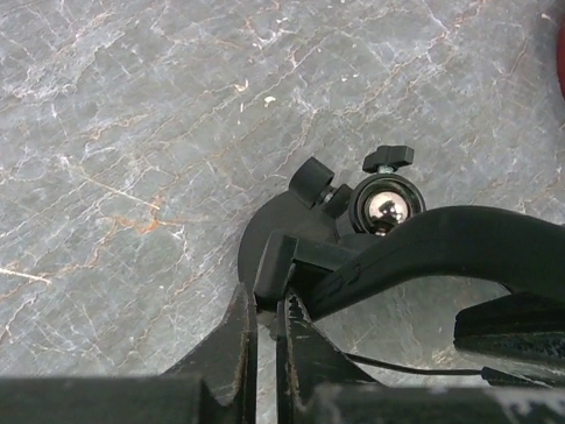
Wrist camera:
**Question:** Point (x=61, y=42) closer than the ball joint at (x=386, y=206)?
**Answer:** nope

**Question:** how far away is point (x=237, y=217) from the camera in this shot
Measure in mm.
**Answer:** Somewhere near 333 mm.

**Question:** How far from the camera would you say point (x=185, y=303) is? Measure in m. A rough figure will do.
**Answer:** Looks like 0.31 m.

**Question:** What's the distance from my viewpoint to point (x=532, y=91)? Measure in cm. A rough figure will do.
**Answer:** Estimated at 39 cm.

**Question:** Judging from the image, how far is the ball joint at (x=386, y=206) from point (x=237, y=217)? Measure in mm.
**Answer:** Best guess: 189 mm.

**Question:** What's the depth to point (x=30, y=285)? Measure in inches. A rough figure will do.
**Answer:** Roughly 12 in.

